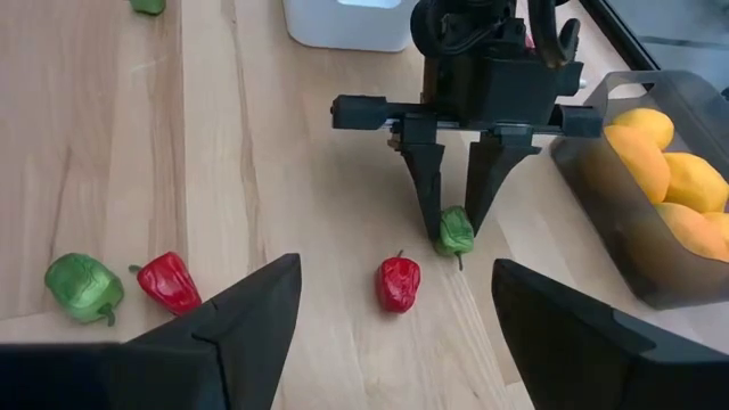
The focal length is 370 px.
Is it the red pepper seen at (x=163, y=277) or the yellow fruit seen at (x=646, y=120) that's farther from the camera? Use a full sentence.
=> Between the red pepper seen at (x=163, y=277) and the yellow fruit seen at (x=646, y=120), the more distant from the lens is the yellow fruit.
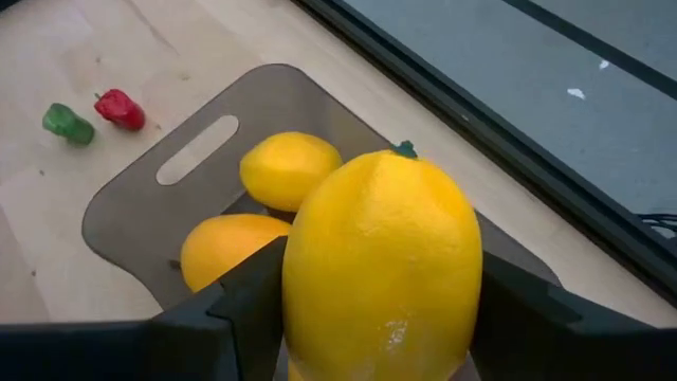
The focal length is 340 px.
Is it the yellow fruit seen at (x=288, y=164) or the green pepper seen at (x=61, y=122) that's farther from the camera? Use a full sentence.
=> Between the yellow fruit seen at (x=288, y=164) and the green pepper seen at (x=61, y=122), the more distant from the lens is the green pepper.
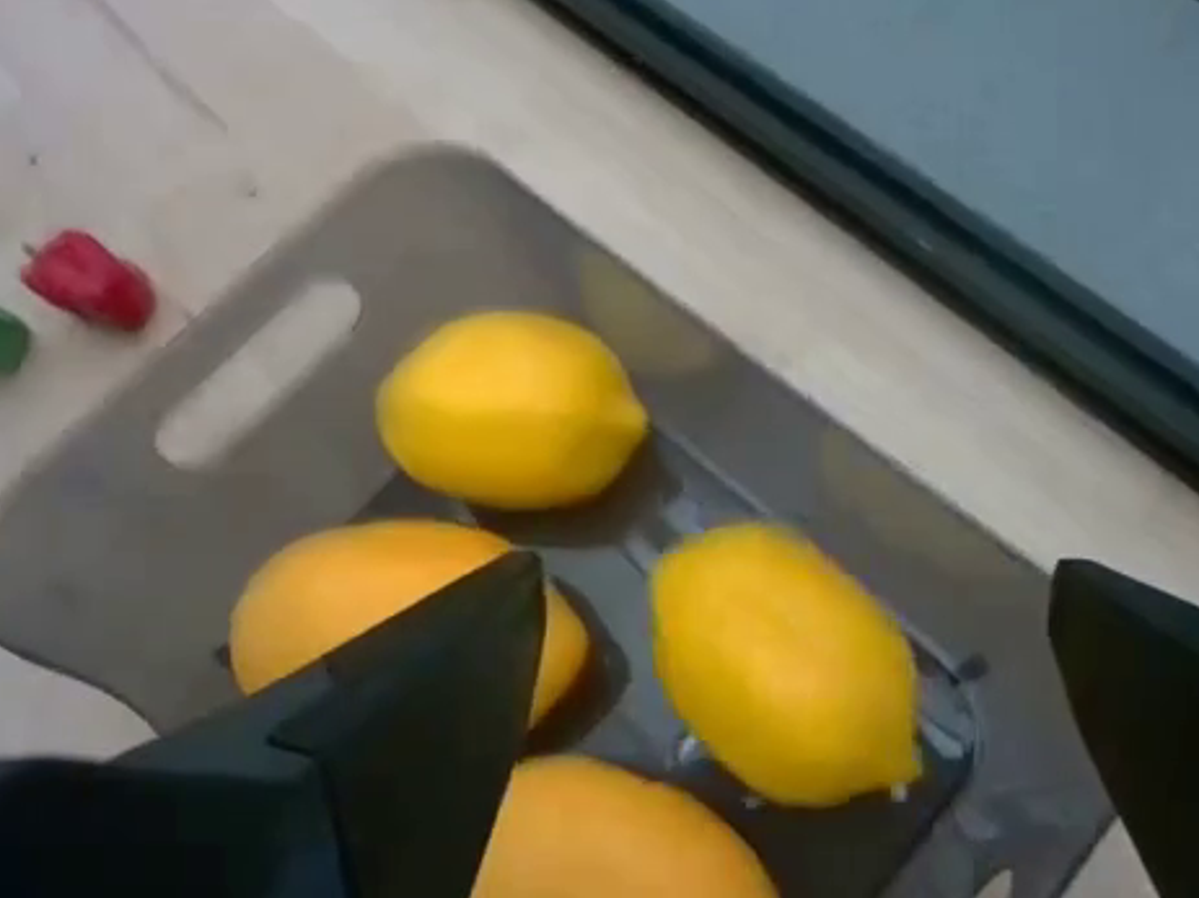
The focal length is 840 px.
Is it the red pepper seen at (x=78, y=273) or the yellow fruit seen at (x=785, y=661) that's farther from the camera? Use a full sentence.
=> Between the red pepper seen at (x=78, y=273) and the yellow fruit seen at (x=785, y=661), the more distant from the lens is the red pepper.
